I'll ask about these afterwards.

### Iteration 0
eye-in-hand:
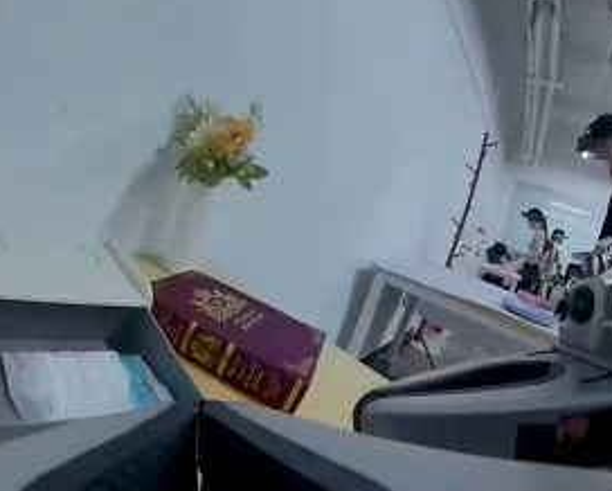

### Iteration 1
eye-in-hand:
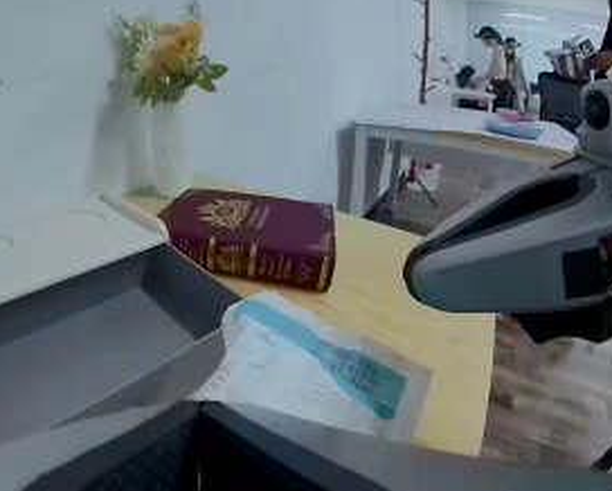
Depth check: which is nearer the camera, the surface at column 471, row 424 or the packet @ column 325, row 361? the packet @ column 325, row 361
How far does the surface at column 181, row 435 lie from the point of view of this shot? 8.8 cm
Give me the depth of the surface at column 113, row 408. 16.4 cm
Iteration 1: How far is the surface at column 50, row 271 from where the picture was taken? 21.7 cm
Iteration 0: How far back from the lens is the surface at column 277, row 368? 33.1 cm
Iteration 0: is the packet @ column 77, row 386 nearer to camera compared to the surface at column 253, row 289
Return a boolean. true
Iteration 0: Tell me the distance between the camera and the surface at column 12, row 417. 15.9 cm
